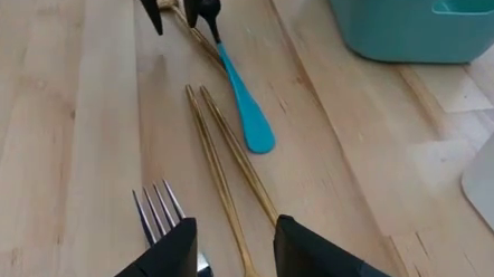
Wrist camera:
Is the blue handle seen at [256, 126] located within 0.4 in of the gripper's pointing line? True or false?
false
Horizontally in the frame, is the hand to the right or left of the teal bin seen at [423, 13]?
left
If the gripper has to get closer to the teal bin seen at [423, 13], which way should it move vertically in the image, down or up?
up
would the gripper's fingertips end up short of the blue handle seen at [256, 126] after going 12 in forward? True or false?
false
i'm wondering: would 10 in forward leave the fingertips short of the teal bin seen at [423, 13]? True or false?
false
